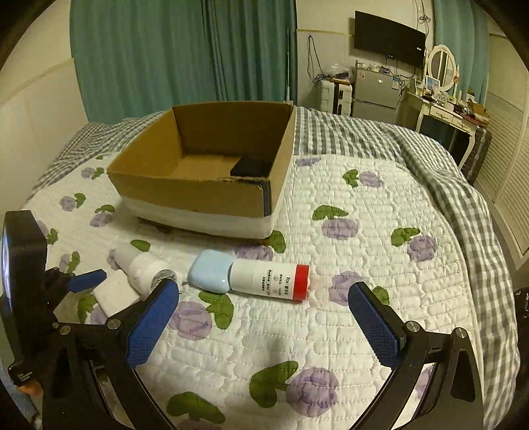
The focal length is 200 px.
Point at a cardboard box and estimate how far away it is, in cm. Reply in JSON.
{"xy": [228, 133], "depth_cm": 33.3}
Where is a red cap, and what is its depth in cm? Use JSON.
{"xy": [300, 294], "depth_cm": 17.8}
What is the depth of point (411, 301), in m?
0.17
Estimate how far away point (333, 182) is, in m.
0.31
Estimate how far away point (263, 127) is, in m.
0.31
